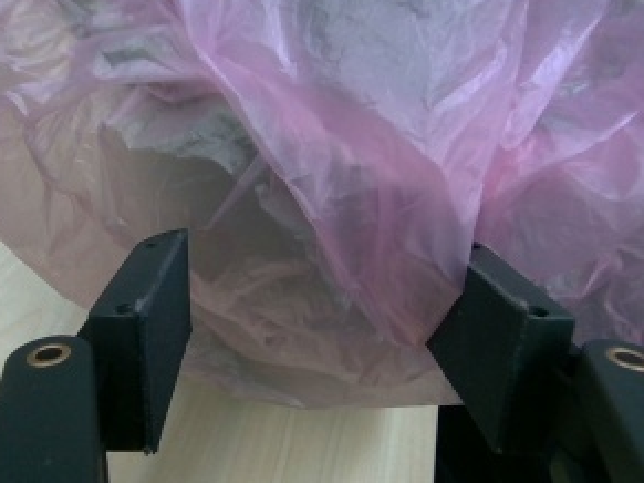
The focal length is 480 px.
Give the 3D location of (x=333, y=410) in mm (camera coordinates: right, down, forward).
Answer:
(5, 94, 271)

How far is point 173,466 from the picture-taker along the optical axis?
23.0cm

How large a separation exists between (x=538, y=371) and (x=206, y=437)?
20.4cm

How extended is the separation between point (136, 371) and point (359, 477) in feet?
0.705

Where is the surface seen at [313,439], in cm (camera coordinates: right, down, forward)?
(-0.6, 10.6, 25.9)

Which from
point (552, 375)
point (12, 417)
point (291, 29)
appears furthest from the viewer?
point (291, 29)

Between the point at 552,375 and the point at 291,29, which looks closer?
the point at 552,375

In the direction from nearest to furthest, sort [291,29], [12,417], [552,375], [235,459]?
[12,417] < [552,375] < [291,29] < [235,459]

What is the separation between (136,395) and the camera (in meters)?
0.073

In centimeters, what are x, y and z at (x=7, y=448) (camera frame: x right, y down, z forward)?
(-3.4, 2.3, 4.8)

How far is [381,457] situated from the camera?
26.5 cm

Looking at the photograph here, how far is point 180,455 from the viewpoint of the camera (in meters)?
0.234

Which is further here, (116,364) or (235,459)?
(235,459)

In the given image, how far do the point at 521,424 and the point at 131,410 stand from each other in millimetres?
64

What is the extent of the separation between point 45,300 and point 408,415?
21.8cm

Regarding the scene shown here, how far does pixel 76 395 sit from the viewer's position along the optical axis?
0.187 ft

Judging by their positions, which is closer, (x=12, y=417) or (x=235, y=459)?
(x=12, y=417)

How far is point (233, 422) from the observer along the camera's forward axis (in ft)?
0.825

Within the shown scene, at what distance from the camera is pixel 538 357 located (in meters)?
0.080

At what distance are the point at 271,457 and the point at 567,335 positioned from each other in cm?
20.4

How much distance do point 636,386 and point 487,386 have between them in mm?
24

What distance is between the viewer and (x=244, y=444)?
0.247 metres

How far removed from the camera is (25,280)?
0.261 meters
